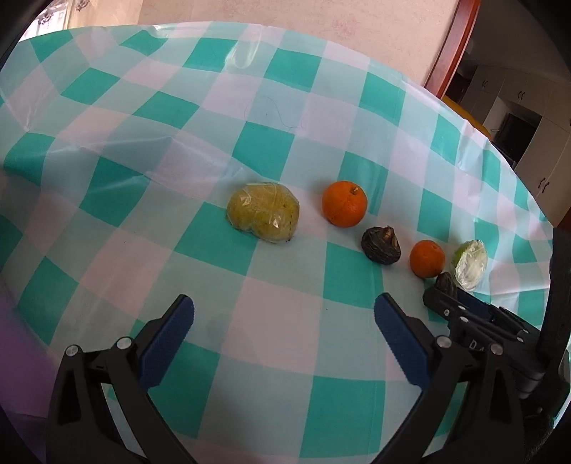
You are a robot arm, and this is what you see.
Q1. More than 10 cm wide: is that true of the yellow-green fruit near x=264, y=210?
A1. No

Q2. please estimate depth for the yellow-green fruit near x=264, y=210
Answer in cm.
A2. Close to 16.6 cm.

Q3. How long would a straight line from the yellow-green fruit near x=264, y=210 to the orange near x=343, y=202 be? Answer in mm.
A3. ~72 mm

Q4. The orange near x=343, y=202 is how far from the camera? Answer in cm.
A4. I'd say 18.9 cm.

